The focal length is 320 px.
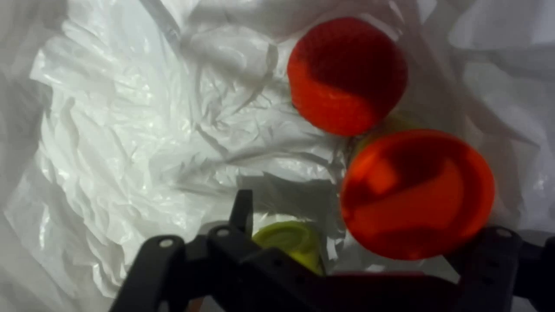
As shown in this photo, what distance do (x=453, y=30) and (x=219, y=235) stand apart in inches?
4.41

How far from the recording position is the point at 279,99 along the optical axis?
146mm

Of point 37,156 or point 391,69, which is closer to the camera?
point 391,69

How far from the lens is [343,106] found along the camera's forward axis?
0.113 metres

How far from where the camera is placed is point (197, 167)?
0.167 m

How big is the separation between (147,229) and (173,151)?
5.4cm

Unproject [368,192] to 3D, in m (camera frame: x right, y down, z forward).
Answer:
(0.033, 0.013, 0.116)

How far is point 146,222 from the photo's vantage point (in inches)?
7.28

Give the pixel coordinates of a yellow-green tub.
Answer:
[286, 238]

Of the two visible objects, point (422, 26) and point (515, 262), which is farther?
point (422, 26)

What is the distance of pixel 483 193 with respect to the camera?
0.109 meters

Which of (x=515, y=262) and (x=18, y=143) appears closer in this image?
(x=515, y=262)

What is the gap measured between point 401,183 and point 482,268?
3.5 centimetres

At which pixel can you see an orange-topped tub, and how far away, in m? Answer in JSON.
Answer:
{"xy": [416, 194], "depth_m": 0.114}

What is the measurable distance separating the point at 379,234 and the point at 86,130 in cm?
15.0

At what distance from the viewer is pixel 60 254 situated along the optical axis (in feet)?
0.579

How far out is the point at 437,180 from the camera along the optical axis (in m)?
0.111

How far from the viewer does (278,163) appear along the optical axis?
0.161 m

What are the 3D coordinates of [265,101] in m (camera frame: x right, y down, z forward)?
(-0.006, -0.026, 0.147)
